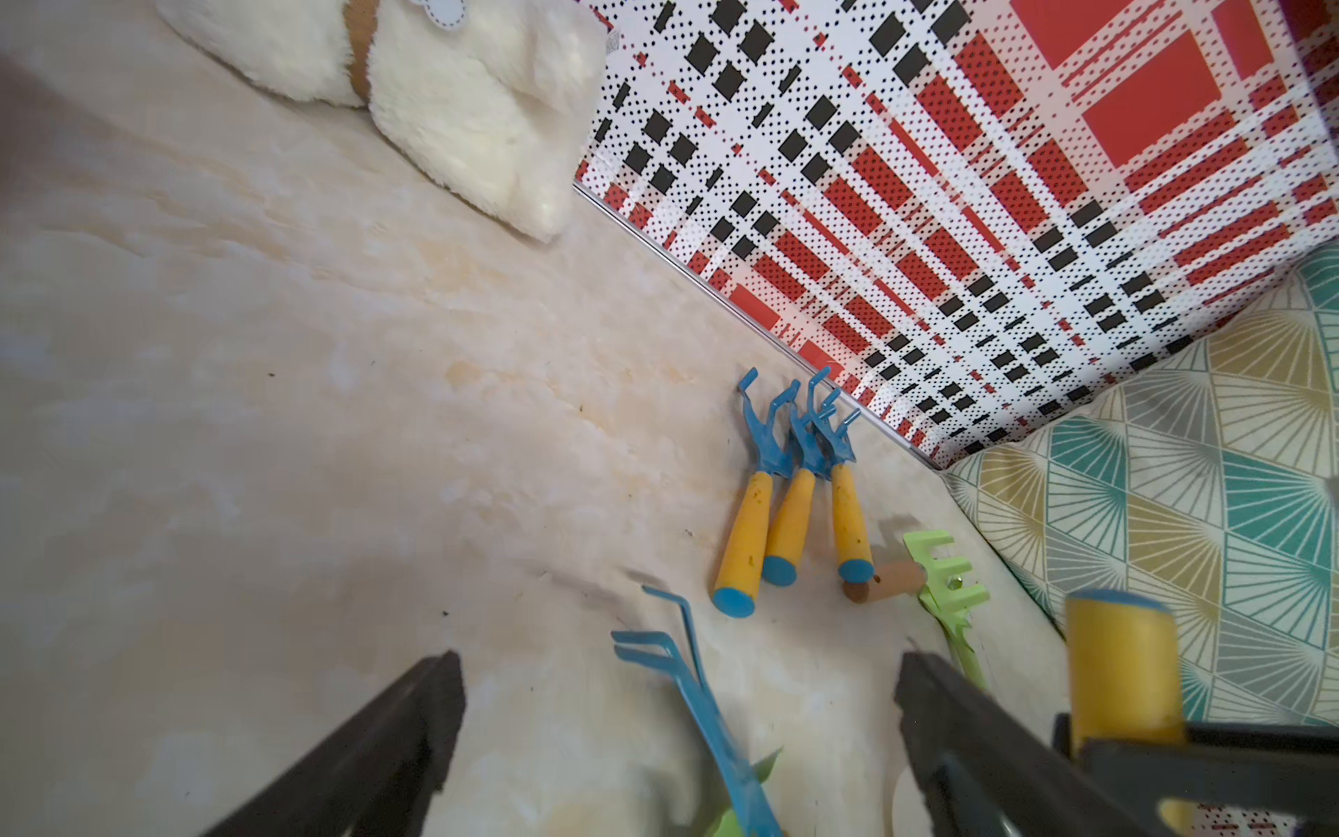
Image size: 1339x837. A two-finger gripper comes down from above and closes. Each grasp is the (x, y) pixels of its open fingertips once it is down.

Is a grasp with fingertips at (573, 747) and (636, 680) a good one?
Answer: No

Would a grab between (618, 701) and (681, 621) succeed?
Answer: Yes

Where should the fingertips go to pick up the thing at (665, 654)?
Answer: [[642, 711], [687, 650]]

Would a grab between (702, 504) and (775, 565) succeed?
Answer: No

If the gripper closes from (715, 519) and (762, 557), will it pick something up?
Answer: No

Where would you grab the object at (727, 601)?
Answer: [[708, 499], [764, 614]]

